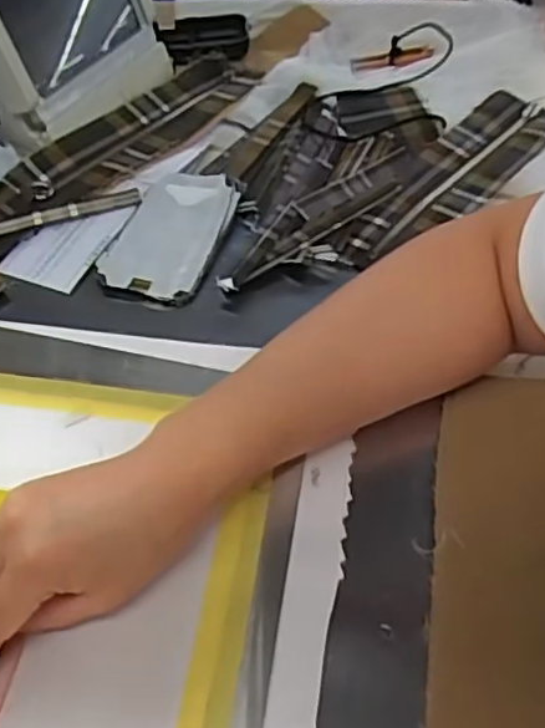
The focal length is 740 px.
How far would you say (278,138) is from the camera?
23.65 inches

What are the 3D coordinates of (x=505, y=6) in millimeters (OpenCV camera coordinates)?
(206, -319, 723)

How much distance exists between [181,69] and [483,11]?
28.1 centimetres

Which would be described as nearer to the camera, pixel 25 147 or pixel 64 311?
pixel 64 311

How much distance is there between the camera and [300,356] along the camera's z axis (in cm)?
40.3

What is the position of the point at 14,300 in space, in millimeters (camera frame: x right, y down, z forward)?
(-181, -44, 504)

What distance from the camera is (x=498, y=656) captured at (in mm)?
346

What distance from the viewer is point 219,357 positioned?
46.7cm

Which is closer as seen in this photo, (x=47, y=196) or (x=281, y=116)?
(x=47, y=196)

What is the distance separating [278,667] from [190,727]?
0.049 metres

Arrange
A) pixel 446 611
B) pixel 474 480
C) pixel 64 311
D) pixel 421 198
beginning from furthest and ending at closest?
pixel 421 198, pixel 64 311, pixel 474 480, pixel 446 611

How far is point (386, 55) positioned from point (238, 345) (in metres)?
0.380

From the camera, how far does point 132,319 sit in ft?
1.607

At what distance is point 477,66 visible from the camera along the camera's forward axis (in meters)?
0.686

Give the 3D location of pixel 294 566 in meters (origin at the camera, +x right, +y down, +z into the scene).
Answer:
(0.010, 0.104, 0.374)

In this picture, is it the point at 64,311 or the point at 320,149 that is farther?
the point at 320,149

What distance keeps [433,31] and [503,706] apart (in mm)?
587

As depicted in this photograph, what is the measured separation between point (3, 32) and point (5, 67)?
0.076 feet

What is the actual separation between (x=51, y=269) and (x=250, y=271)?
14.1 centimetres

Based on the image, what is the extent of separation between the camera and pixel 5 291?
0.508 m

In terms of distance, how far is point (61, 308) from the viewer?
0.496 meters

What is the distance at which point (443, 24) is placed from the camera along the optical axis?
2.344 ft

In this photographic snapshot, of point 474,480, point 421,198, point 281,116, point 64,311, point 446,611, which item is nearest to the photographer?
point 446,611
